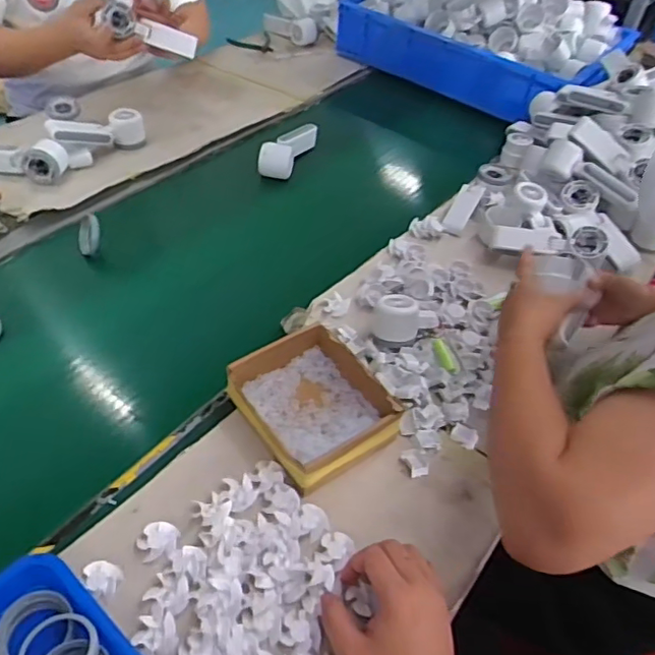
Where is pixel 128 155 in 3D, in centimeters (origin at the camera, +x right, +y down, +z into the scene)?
(-37.5, -32.5, 109.5)

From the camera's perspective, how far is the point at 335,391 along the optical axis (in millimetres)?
729

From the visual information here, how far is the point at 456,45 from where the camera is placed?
138.5 cm

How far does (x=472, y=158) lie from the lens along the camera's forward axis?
1364 mm

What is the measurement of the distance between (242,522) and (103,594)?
5.58 inches

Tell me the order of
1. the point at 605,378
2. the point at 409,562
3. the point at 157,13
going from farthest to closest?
the point at 157,13, the point at 605,378, the point at 409,562

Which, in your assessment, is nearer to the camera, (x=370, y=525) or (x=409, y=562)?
(x=409, y=562)

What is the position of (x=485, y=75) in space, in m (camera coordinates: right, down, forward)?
(0.371, -0.591, 1.363)

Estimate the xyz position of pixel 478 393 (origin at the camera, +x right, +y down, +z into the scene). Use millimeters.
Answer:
(191, 83, 733)

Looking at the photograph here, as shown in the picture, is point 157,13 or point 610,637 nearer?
point 610,637

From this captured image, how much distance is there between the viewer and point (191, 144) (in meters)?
1.118

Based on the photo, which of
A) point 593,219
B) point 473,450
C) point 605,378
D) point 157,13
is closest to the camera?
point 605,378

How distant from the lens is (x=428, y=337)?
79.9cm

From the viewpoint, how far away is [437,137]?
4.744 ft

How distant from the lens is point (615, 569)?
0.659m

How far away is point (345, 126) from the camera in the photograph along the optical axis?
1598 millimetres

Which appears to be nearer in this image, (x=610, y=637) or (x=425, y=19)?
(x=610, y=637)

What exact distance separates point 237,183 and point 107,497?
2.299 ft

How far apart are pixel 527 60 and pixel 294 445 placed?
1.214 meters

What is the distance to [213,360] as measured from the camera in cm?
78.4

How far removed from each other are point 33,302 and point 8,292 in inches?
1.56

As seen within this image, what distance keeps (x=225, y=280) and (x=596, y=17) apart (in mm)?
1284

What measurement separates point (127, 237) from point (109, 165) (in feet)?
0.643
